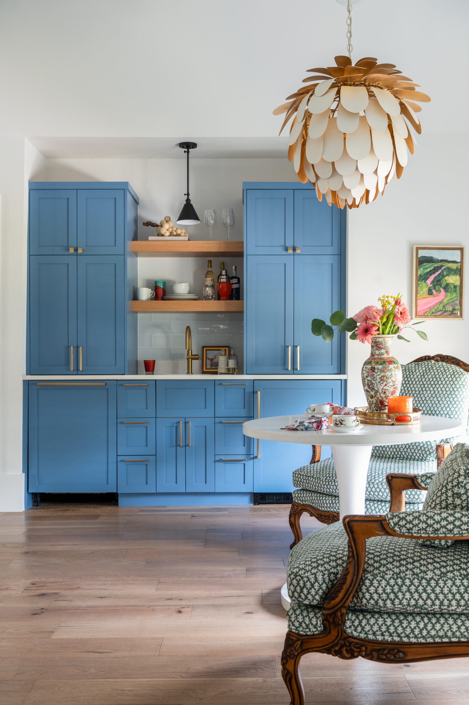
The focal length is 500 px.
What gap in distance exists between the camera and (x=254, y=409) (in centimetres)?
376

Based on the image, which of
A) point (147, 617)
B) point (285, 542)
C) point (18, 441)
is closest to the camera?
point (147, 617)

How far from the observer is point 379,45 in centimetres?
323

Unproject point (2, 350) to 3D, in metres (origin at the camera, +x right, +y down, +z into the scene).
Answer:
(-1.74, -0.01, 3.75)

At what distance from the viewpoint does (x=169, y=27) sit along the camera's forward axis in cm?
317

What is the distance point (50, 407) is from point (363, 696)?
2.88 m

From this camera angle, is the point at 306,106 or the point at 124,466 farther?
the point at 124,466

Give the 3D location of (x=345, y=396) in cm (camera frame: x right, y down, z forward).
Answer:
(84, 33, 377)

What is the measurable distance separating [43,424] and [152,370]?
91 centimetres

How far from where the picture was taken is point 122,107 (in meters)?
3.59

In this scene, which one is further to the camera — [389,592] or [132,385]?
[132,385]

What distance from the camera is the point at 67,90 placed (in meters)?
3.48

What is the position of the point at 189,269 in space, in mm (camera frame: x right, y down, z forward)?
(-386, -711, 4277)

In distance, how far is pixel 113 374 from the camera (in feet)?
12.5

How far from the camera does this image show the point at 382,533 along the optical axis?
134 cm

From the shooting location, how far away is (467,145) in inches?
151

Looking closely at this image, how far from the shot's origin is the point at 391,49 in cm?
327

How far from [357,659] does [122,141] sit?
3.62 meters

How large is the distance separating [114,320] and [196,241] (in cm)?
89

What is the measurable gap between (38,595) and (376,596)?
1.71 meters

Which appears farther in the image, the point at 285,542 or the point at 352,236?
the point at 352,236

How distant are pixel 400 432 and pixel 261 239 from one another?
2216 mm

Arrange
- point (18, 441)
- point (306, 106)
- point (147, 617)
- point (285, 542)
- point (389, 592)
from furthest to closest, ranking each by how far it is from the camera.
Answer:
point (18, 441) > point (285, 542) > point (147, 617) > point (306, 106) > point (389, 592)
